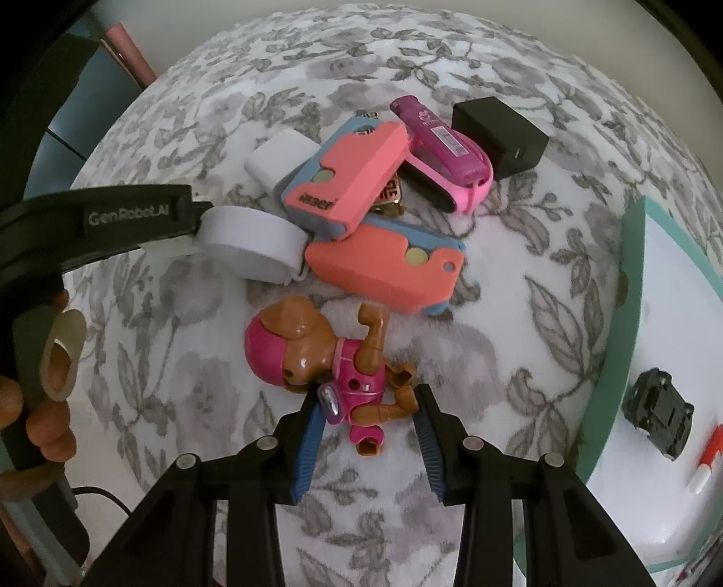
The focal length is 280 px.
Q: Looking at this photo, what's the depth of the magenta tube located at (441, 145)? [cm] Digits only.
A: 12.4
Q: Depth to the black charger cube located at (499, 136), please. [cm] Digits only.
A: 11.8
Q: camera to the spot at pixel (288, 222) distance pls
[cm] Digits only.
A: 11.6
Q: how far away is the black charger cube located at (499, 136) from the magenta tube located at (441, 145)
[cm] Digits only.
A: 3.7
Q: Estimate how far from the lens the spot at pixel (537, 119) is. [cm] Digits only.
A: 14.8
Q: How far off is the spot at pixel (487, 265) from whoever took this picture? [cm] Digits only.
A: 13.4
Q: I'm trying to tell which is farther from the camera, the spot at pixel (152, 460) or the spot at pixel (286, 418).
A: spot at pixel (152, 460)
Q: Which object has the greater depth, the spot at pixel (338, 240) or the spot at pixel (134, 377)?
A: spot at pixel (134, 377)
